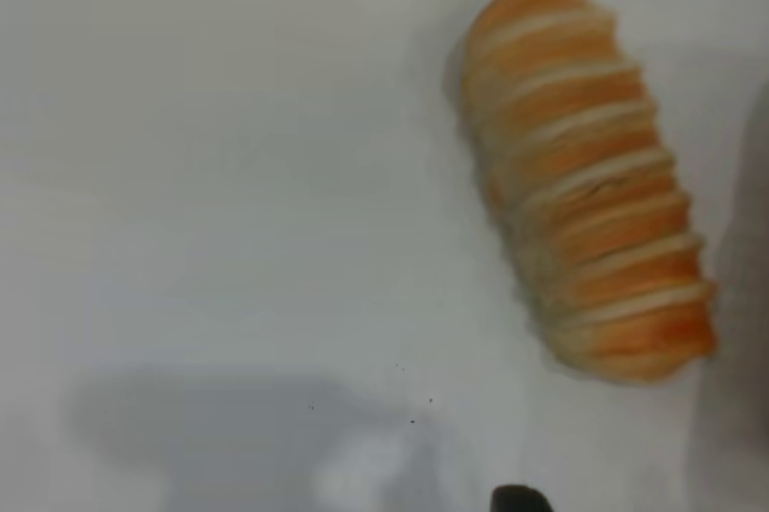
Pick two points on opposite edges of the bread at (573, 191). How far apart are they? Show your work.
True span ≈ 6.4 cm
Edge pixels: (496, 219), (671, 156)
Span in the image = √((671 − 496)² + (219 − 156)²) = 186 px
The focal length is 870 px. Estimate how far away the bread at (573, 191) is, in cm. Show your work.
Distance = focal length × true span ÷ span in the image = 870 × 6.4 ÷ 186 = 29.9 cm
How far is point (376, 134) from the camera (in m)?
0.325
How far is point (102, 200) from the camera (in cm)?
30.6
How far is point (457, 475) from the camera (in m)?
0.314
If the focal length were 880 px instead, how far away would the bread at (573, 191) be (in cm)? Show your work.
Distance = focal length × true span ÷ span in the image = 880 × 6.4 ÷ 186 = 30.3 cm
